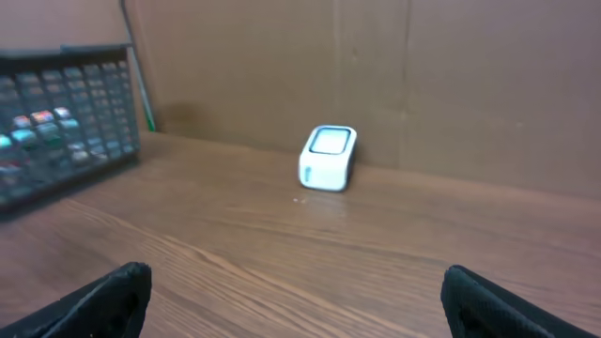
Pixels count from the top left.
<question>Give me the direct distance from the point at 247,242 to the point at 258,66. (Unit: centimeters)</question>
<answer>Somewhere around 45.9 centimeters.</answer>
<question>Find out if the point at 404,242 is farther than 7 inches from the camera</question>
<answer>Yes</answer>
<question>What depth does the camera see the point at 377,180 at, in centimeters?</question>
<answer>The camera is 60.5 centimeters from the point at 377,180.</answer>
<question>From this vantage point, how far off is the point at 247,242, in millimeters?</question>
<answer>That's 450 millimeters.</answer>
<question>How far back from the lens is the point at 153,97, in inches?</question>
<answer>39.3 inches, roughly.</answer>
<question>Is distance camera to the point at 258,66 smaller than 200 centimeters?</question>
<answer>Yes</answer>
